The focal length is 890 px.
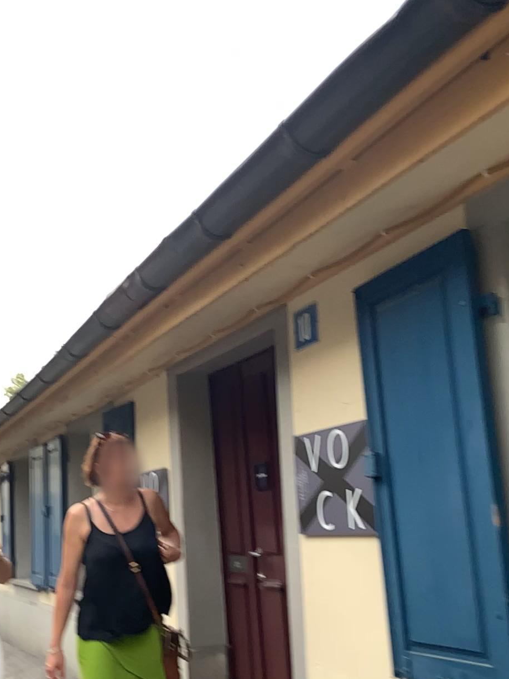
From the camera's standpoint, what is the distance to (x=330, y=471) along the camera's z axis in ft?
10.5

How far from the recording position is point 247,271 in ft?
10.5

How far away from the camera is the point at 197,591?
4.74m

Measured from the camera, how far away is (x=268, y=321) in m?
3.87

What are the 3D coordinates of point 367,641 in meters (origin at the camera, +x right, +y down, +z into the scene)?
(0.37, 1.00, 2.94)

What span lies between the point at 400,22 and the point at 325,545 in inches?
73.7

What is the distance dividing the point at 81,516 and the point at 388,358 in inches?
62.6

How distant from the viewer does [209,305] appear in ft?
12.3

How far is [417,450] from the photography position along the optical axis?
264cm

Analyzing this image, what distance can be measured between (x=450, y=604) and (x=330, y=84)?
1.42 metres

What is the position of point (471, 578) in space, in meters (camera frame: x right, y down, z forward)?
(0.57, 0.64, 2.37)

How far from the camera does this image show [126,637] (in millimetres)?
3504

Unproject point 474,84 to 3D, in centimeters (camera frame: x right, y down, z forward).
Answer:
(49, -57, 202)

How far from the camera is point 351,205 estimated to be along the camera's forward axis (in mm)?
2540

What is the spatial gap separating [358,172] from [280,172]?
24 cm

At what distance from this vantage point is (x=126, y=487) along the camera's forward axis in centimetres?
368
